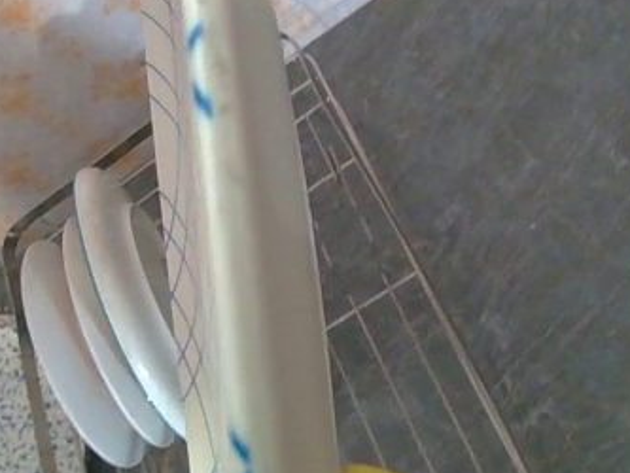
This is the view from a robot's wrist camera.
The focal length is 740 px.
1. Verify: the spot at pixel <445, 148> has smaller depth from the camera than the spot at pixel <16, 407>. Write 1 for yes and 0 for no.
1
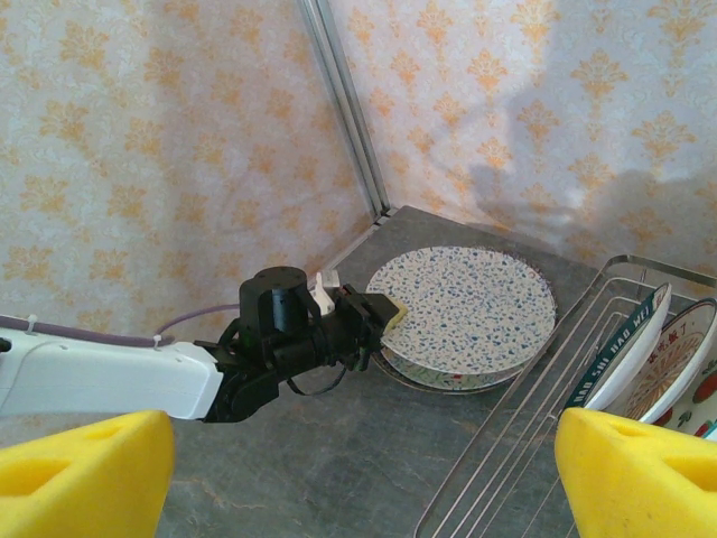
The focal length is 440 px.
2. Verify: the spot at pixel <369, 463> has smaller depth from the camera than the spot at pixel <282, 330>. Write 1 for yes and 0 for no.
0
